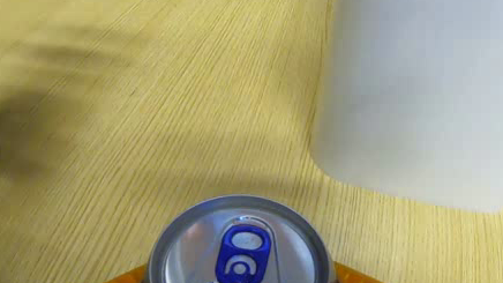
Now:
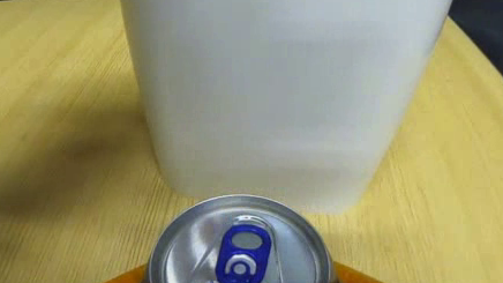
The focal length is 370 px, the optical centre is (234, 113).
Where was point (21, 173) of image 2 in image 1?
[128, 136]
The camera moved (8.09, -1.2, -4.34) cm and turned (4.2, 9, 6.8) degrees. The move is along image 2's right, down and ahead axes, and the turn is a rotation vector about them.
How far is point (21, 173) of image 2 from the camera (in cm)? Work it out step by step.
In image 1: (128, 136)
Lens distortion: too large to triangulate
Depth by eye ≈ 30.7 cm
